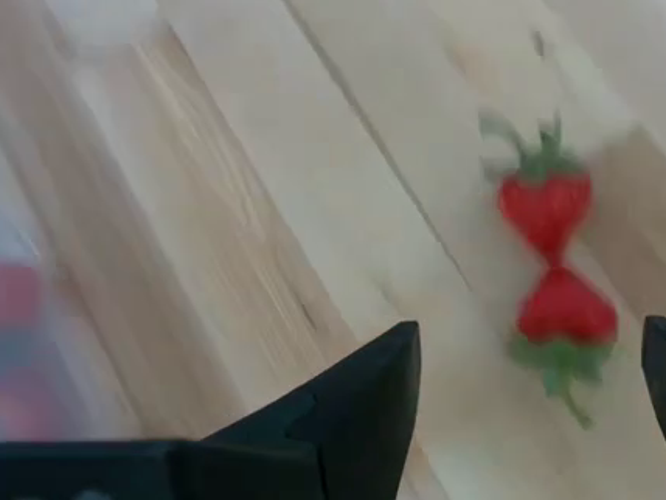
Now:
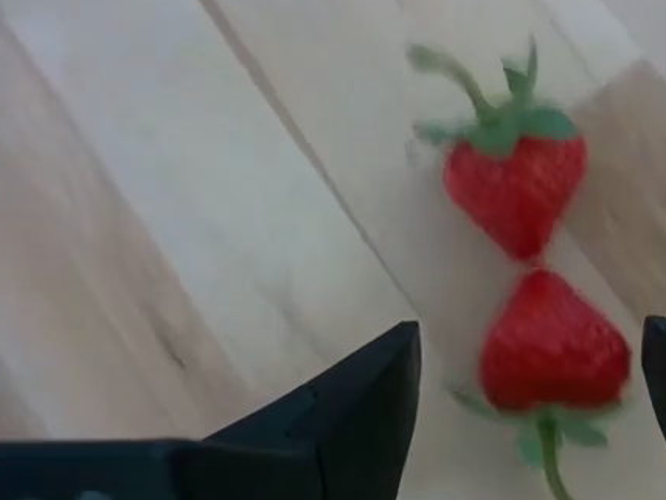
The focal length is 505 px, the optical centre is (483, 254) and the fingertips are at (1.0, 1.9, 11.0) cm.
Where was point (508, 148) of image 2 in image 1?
[541, 185]
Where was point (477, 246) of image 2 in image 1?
[516, 250]
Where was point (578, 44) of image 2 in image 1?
[592, 111]
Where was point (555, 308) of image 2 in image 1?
[569, 293]
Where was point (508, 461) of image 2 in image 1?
[531, 396]
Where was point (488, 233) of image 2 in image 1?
[525, 240]
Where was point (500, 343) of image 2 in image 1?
[531, 314]
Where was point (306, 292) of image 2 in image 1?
[397, 277]
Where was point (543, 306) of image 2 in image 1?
[561, 291]
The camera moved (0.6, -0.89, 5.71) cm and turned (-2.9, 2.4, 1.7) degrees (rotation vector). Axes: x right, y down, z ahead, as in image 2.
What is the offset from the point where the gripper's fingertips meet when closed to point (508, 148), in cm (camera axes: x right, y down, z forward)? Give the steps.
Same point in image 1: (541, 185)
Lens distortion: small, but the point shifts too little to triangulate reliably
Depth ~ 9.9 cm
Right of the camera = (x - centre x) * depth / focal length = (508 - 483) * 9.9 / 505 = 0.5 cm
Down from the camera = (y - centre y) * depth / focal length = (148 - 254) * 9.9 / 505 = -2.1 cm
Offset = (right, down, depth) - fingertips = (0.5, -2.1, 9.9) - (1.0, 1.9, 11.0) = (-0.5, -4.0, -1.1) cm
If I closed now, would that point be between the fingertips? no
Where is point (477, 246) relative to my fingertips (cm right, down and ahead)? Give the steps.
Same point in image 1: (516, 250)
Lens distortion: small
With the camera's turn undone = (516, 250) rotated by (2.9, -2.4, -1.7) degrees = (494, 224)
Disparity in y = 224 - 246 = -22 px
Pixels from centre = 224 - 254 = -30 px
Depth = (focal length * move down - pixels from centre * move ahead) / disparity = (505 * (-0.89) - (-30) * 5.71) / (-22) = (-449.45 - (-171.3)) / (-22) = -278.15 / (-22) = 12.6 cm
Right of the camera = (x - centre x) * depth / focal length = (477 - 483) * 12.6 / 505 = -0.1 cm
Down from the camera = (y - centre y) * depth / focal length = (246 - 254) * 12.6 / 505 = -0.2 cm
Offset = (right, down, depth) - fingertips = (-0.1, -0.2, 12.6) - (1.0, 1.9, 11.0) = (-1.1, -2.1, 1.6) cm
If I closed now, would that point be between the fingertips? no
